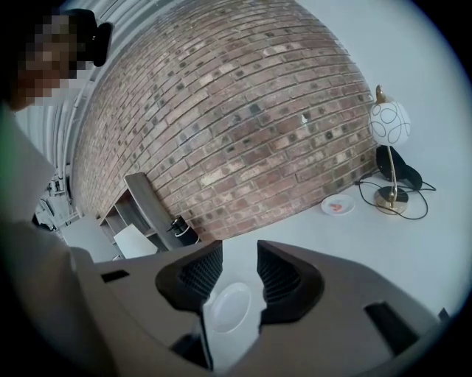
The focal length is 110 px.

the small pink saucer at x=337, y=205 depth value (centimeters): 39.6
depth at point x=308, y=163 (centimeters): 44.1
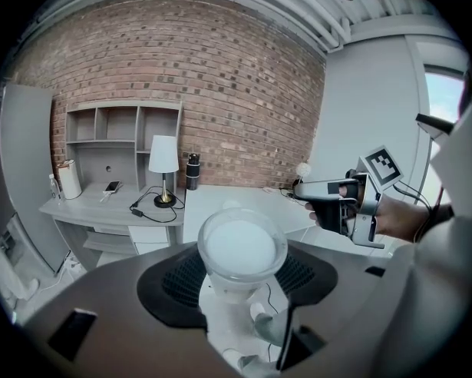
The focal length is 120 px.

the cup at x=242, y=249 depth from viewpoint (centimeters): 7.4
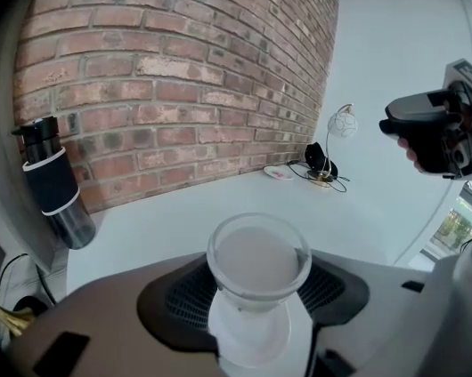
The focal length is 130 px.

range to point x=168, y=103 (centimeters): 29.2
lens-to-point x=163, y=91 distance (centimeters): 26.9
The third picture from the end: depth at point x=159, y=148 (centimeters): 48.9
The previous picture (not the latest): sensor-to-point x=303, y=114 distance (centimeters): 97.2
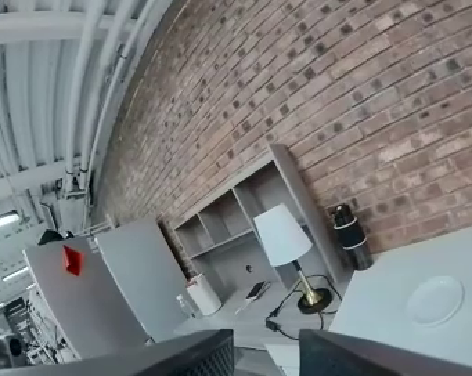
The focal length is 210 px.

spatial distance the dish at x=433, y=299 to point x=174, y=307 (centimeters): 161.9
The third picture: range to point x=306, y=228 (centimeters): 32.4
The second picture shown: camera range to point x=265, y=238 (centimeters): 7.9
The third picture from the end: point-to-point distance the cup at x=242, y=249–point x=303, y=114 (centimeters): 139.8
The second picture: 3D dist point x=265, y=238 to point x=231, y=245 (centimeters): 2.5
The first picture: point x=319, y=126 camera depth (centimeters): 38.8
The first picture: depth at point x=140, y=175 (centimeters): 50.9
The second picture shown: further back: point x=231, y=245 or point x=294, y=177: point x=294, y=177
